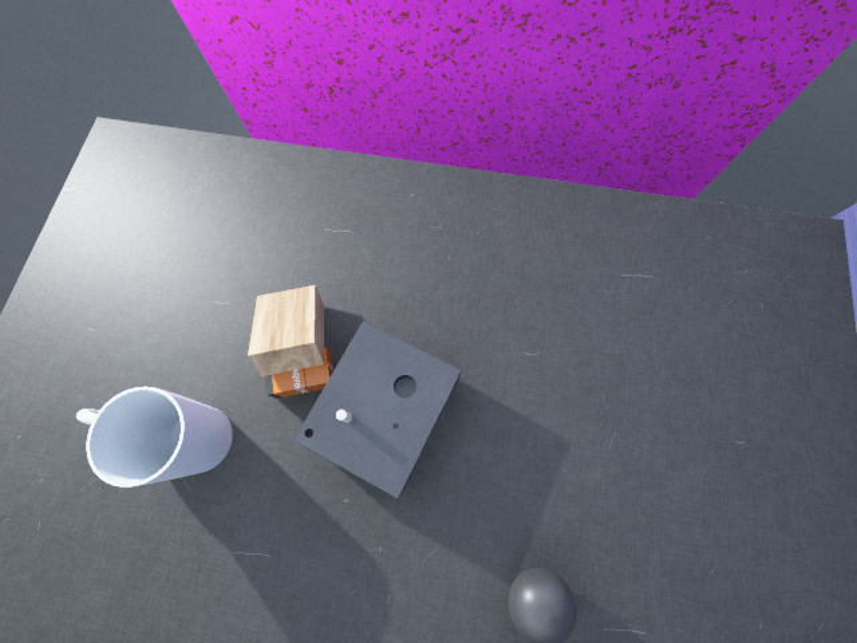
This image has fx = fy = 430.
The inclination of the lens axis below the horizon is 73 degrees.
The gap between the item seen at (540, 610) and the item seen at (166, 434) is 29.6 cm.
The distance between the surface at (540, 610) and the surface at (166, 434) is 38.5 cm.
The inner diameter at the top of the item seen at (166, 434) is 7.3 cm.
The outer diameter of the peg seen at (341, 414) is 0.9 cm.
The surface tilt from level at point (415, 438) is 0 degrees.
